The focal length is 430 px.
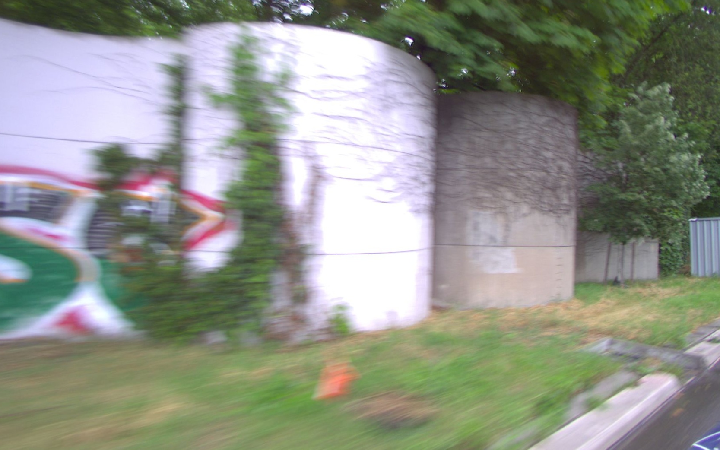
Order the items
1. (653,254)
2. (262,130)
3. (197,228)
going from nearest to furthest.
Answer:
1. (262,130)
2. (197,228)
3. (653,254)

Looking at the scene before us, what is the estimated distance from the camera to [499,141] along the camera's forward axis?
864 cm

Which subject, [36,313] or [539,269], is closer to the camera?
[36,313]

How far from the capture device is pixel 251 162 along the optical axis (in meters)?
5.37

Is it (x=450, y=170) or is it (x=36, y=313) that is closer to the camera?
(x=36, y=313)

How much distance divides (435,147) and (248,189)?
4.63 meters

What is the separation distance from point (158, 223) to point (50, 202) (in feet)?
4.97

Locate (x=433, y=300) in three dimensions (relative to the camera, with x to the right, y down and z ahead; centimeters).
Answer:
(152, 151, 886)

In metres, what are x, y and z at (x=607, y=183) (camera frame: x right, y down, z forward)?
(6.97, -1.13, 12.08)

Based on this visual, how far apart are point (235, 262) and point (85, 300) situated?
8.18ft

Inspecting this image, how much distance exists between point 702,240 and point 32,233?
18.8 meters

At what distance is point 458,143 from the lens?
28.7 feet

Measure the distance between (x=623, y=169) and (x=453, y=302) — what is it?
679 cm

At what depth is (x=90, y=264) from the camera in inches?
249

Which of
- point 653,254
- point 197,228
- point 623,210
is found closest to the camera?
point 197,228

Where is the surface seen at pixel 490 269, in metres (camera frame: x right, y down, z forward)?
(2.64, 0.87, 8.64)

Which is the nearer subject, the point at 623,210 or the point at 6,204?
the point at 6,204

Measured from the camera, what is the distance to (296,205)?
5966mm

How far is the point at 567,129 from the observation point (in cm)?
1415

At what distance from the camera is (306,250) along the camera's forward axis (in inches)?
233

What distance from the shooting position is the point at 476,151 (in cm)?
867

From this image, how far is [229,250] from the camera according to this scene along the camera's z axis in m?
5.78

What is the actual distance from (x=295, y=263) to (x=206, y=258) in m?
1.35
